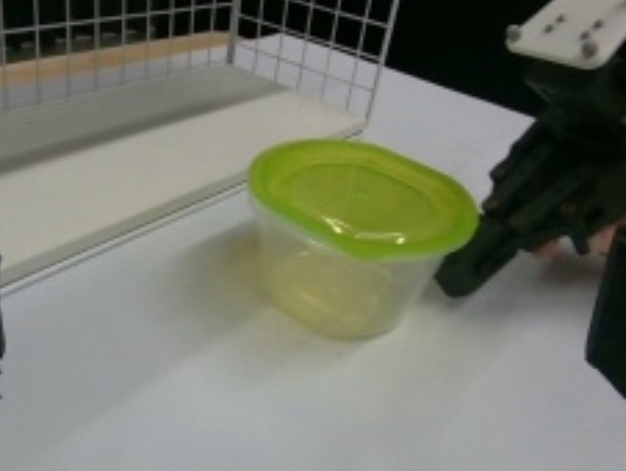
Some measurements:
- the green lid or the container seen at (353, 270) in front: The container.
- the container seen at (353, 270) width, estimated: 89 mm.
